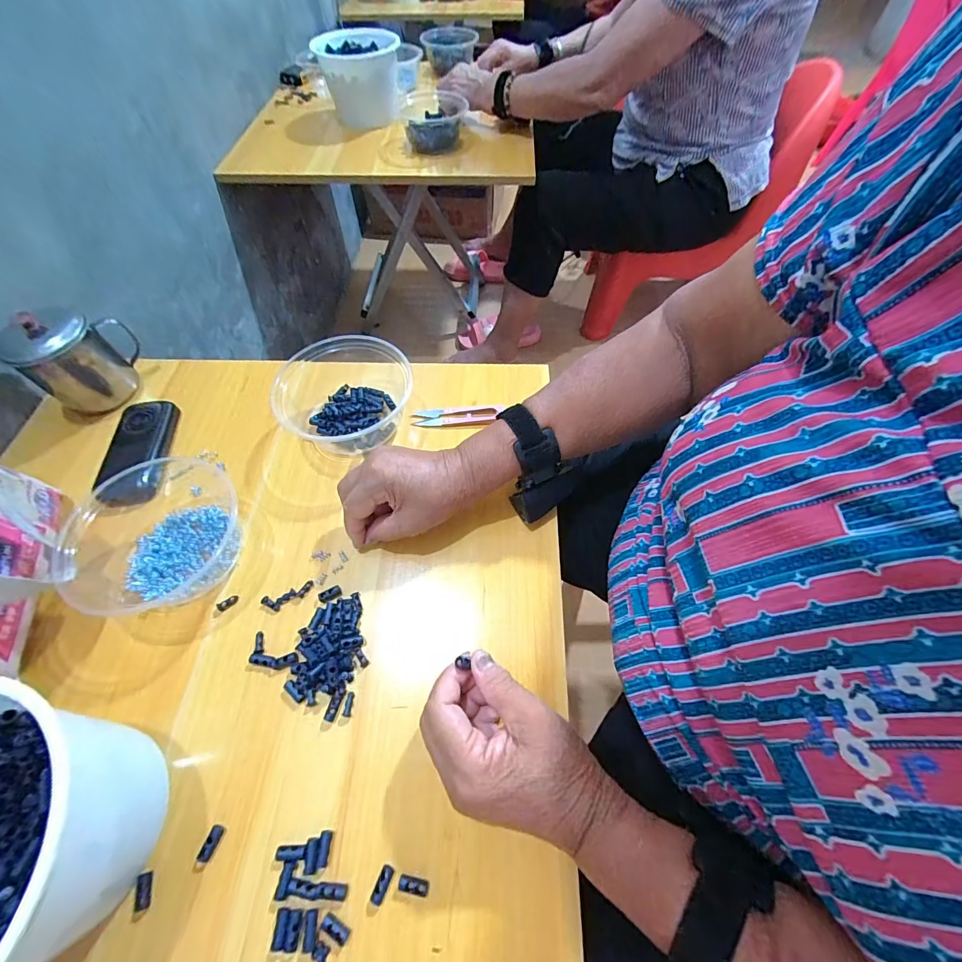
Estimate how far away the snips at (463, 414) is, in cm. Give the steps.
Edge pixels: (410, 416), (504, 409)
True span: about 10.5 cm
Span in pixels = sqrt((504 - 410)^2 + (416 - 409)^2) = 94 px
Focal length: about 410 px
Distance = focal length * true span / span in pixels = 410 * 10.5 / 94 = 45.8 cm
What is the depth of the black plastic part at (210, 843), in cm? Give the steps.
Edge pixels: (221, 824), (199, 867)
True span: about 3.2 cm
Span in pixels = sqrt((221 - 199)^2 + (867 - 824)^2) = 48 px
Distance = focal length * true span / span in pixels = 410 * 3.2 / 48 = 27.3 cm
